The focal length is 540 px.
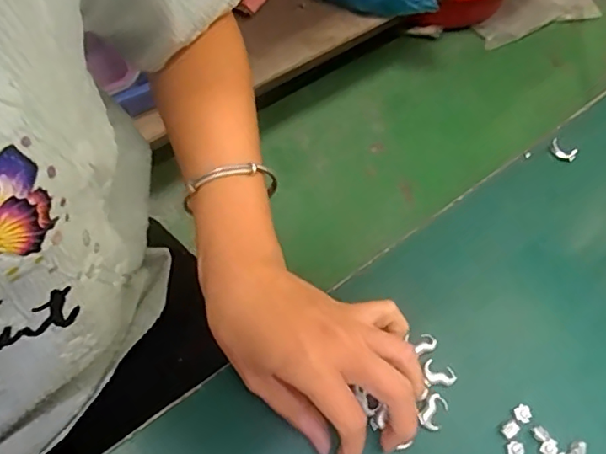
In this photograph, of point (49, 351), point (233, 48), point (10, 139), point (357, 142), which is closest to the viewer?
point (10, 139)

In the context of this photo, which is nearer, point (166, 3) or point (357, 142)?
point (166, 3)

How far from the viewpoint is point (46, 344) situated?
0.277 m

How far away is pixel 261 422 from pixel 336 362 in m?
0.073

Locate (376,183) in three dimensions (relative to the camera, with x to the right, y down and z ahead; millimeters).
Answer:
(169, -101, 1221)

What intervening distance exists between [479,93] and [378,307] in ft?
3.633

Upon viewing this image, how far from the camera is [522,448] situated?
0.305 metres

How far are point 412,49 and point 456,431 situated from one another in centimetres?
122.0

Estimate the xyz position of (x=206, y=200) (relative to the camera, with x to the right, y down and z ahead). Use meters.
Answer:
(-0.059, -0.016, 0.335)

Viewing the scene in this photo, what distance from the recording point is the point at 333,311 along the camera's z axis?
299 millimetres

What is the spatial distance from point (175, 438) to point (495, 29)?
4.494 feet

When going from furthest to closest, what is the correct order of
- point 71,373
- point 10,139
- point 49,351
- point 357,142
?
point 357,142, point 71,373, point 49,351, point 10,139

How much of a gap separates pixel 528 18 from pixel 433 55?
1.041 feet

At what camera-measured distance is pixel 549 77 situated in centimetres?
131.7

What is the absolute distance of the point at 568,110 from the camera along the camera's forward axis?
1252 millimetres

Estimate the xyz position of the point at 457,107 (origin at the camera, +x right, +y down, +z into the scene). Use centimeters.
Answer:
(37.2, -28.9, 127.1)

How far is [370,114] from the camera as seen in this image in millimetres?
1314

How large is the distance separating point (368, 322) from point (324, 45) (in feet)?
3.180

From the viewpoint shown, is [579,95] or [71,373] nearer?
[71,373]

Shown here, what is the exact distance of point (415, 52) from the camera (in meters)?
1.361

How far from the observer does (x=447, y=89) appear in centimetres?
129.3

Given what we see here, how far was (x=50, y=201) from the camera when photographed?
214mm

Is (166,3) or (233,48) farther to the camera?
(233,48)
